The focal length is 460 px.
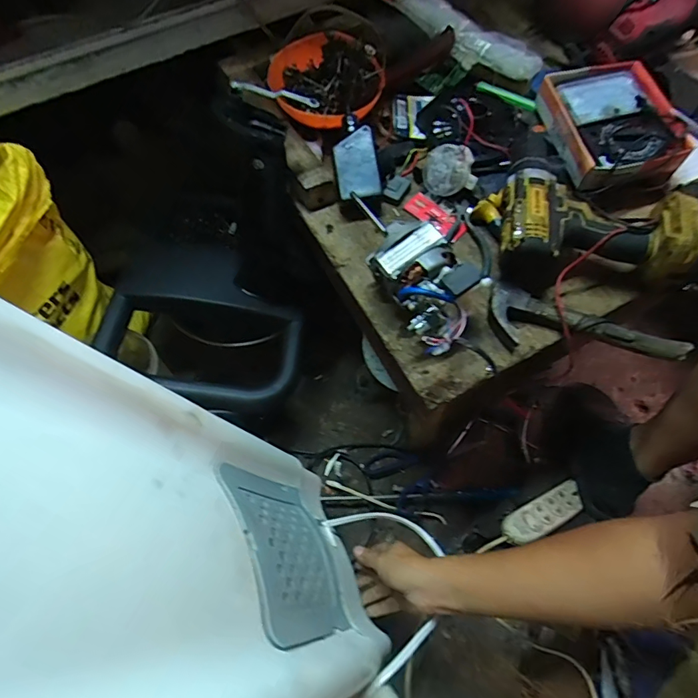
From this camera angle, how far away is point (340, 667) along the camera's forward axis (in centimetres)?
36.8

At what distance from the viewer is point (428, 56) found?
65.2 cm

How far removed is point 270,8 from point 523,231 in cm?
53.8

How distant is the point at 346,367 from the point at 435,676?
0.496m

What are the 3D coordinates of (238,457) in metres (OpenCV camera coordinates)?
(-0.106, 0.104, 0.433)

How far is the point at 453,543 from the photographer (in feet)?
2.301

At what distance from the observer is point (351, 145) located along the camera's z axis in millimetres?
565

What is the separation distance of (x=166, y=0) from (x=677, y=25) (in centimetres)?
67.9

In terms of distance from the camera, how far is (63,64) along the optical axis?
610 mm

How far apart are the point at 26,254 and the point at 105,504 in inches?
20.23

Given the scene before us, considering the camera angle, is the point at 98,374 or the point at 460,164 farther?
the point at 460,164

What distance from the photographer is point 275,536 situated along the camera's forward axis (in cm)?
40.1

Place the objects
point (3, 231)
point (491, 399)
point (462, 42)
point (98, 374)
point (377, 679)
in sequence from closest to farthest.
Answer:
point (98, 374) < point (377, 679) < point (3, 231) < point (462, 42) < point (491, 399)

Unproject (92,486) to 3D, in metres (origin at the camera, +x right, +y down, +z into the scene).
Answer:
(-0.132, 0.071, 0.232)

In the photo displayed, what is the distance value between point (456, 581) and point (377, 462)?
329 mm

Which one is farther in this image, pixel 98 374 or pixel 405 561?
pixel 405 561

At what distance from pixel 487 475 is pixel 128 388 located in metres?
0.609

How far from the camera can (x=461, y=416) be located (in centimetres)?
80.1

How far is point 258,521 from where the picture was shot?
0.391 m

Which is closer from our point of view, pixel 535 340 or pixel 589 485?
pixel 535 340

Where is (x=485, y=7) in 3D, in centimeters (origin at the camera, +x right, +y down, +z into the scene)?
(22.8, -57.0, 79.0)

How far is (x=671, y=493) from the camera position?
734mm

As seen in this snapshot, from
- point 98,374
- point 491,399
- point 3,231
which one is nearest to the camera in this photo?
point 98,374
